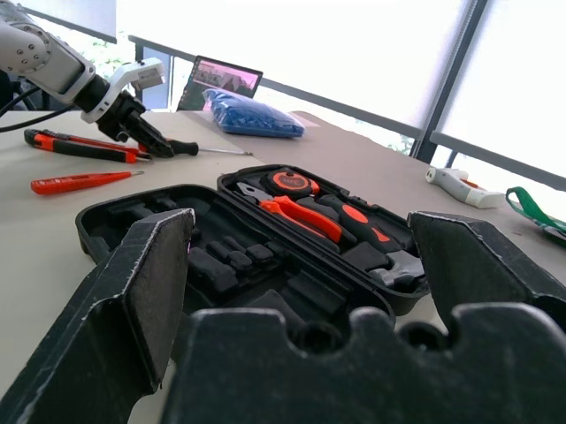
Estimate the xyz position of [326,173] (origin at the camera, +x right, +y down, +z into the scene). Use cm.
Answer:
(7.7, -6.1, 57.3)

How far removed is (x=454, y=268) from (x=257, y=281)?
0.20m

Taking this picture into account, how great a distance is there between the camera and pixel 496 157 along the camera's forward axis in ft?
2.75

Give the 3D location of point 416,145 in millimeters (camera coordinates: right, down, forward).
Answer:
(371, -178, 944)

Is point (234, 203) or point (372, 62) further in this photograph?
point (372, 62)

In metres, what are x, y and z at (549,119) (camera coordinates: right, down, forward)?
(0.593, -0.200, 0.759)

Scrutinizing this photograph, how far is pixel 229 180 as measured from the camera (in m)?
0.41

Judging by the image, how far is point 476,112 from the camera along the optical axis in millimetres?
853

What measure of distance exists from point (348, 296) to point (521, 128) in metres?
0.77

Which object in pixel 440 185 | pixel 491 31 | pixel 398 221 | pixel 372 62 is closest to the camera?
pixel 398 221

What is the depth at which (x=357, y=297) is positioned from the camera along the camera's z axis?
27.3cm

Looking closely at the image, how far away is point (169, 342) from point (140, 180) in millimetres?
377

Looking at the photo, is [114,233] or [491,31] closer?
[114,233]

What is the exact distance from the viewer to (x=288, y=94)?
1.12 meters

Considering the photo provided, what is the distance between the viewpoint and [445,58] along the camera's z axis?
2.788 ft

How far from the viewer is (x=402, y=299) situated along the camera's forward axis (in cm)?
27.1

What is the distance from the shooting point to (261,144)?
64.5 cm

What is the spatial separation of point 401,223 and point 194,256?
0.24m

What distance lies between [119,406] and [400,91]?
1.00 metres

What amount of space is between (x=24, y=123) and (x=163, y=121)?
221mm

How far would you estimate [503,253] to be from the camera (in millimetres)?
65

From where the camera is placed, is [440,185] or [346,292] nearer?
[346,292]

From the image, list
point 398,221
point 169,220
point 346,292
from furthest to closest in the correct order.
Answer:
point 398,221
point 346,292
point 169,220
